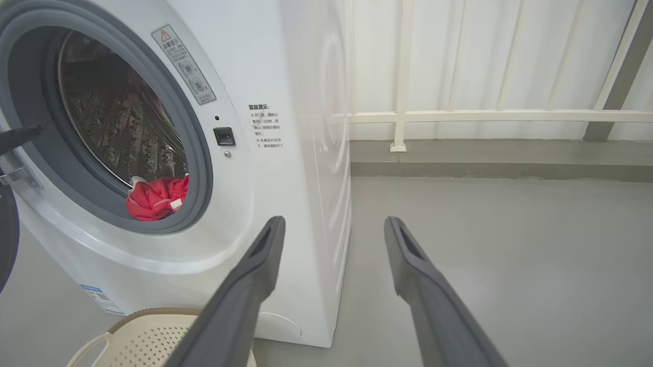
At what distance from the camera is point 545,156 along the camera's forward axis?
89.4cm

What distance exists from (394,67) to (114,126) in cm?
87.5

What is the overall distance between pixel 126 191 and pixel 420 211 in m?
0.779

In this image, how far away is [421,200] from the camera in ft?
2.832

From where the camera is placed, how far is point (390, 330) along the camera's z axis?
51.3 centimetres

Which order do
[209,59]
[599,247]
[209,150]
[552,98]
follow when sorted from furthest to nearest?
[552,98]
[599,247]
[209,150]
[209,59]

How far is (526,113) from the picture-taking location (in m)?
0.876

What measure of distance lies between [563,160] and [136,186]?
50.41 inches

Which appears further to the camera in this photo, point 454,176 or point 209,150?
point 454,176

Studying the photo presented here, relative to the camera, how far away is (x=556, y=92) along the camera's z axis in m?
0.872

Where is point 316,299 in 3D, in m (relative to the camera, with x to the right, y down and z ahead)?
(-0.012, 0.188, 0.387)

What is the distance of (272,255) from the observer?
7.8cm

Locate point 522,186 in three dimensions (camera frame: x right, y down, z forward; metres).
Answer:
(0.702, 0.022, 0.859)

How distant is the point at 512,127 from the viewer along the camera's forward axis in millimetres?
1003

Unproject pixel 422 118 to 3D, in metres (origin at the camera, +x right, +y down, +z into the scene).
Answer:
(0.378, -0.235, 0.946)

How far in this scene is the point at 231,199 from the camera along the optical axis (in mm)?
336

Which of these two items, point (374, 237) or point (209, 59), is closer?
point (209, 59)

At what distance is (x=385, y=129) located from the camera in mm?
1063

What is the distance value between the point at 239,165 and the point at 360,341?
43.9 cm

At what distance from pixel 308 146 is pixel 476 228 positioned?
26.36 inches

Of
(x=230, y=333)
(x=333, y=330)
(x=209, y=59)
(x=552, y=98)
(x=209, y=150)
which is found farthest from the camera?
(x=552, y=98)

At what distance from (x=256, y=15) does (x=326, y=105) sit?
172 mm
